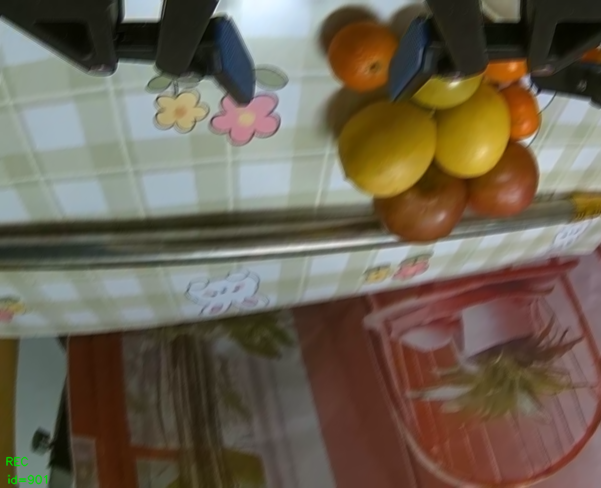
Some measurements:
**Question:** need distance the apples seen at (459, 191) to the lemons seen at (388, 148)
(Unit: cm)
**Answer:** 7.7

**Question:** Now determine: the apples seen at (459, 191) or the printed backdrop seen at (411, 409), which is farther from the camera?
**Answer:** printed backdrop

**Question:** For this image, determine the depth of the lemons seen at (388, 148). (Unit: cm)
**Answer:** 22.1

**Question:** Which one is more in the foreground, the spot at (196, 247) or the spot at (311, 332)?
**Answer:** spot at (196, 247)

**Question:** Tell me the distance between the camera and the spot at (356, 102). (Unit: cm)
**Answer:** 24.4

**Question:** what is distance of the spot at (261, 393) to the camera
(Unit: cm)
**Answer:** 59.5

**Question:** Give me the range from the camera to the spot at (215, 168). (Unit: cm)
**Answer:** 26.2

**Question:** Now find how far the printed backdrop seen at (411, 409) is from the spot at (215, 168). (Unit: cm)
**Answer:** 49.4

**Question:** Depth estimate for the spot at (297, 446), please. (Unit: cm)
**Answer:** 54.8

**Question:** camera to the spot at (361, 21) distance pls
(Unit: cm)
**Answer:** 18.7

